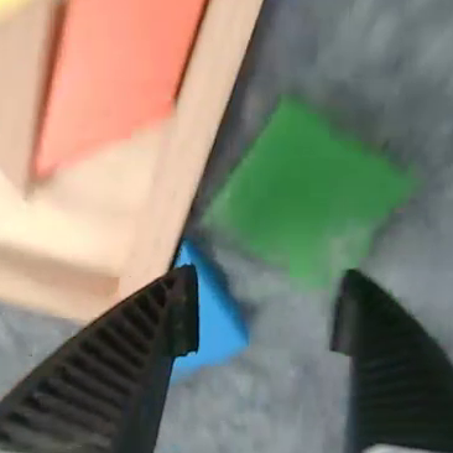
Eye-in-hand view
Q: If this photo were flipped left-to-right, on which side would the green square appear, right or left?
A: Left.
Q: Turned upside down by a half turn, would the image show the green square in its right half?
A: No.
